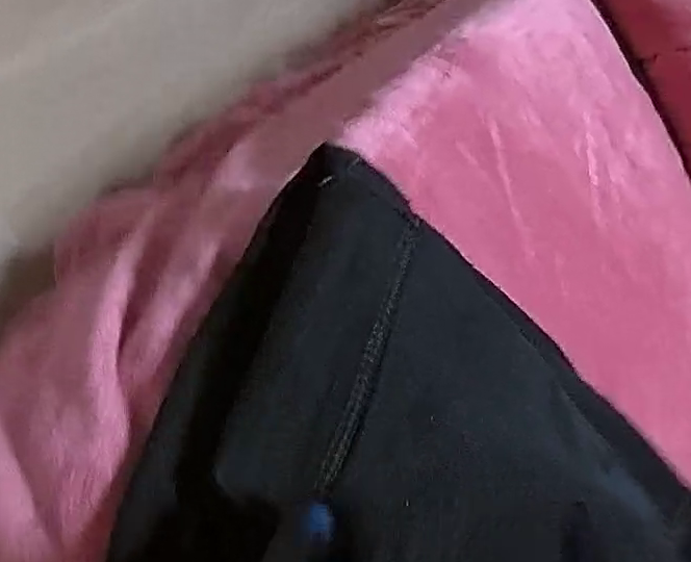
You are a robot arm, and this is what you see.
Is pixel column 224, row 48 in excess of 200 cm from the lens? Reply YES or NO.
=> NO
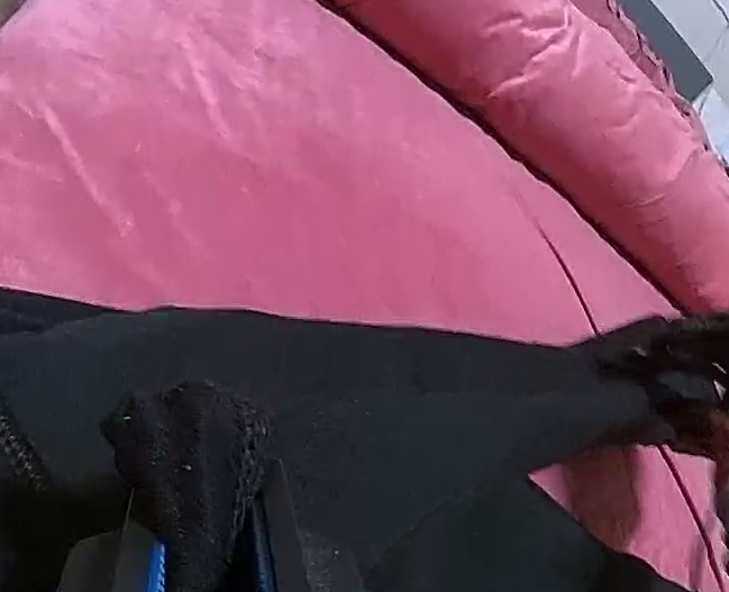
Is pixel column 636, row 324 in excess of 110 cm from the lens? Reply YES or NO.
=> NO
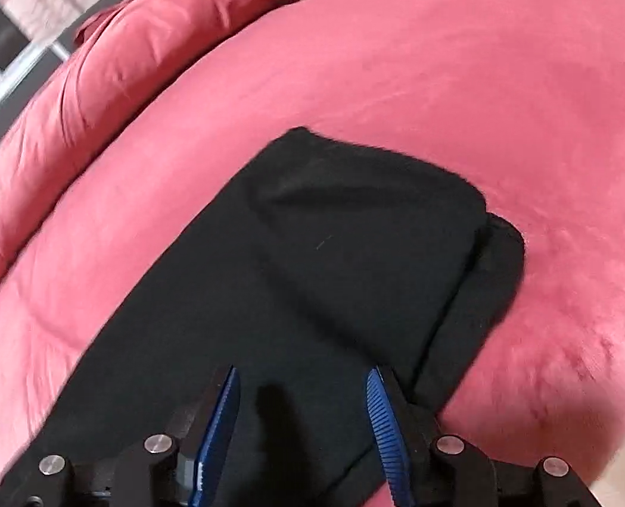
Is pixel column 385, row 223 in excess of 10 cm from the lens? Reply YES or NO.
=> YES
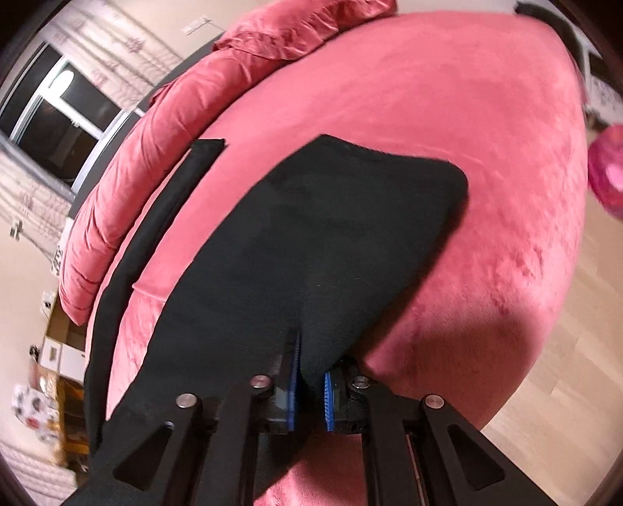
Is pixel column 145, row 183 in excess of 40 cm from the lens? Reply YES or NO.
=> YES
